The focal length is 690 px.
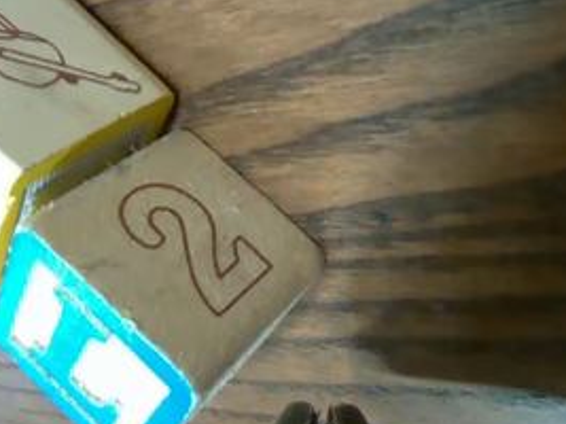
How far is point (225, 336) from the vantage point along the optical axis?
0.084m

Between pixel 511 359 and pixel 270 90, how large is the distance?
4.9cm

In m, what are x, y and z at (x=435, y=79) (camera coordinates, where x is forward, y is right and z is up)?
(0.079, 0.018, 0.016)

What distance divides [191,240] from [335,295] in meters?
0.026

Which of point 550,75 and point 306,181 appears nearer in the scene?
point 550,75

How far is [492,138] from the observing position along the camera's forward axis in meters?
0.079

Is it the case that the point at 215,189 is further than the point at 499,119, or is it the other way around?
the point at 215,189

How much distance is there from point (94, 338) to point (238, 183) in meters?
0.031

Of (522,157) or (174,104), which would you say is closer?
(522,157)

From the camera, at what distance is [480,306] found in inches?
3.59

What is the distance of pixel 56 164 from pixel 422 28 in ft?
0.155

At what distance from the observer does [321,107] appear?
9.0 cm

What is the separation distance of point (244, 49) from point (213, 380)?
0.043 meters

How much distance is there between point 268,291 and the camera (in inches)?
3.59

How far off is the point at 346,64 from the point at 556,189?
29mm

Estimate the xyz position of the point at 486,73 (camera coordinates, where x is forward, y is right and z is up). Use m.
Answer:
(0.076, 0.023, 0.016)

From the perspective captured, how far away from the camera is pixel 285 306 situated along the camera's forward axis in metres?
0.094

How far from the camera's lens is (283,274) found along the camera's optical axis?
0.309 feet

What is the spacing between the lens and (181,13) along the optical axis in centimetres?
9.6

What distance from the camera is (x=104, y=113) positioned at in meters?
0.092

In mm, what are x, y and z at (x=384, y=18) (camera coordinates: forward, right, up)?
(79, 12, 23)
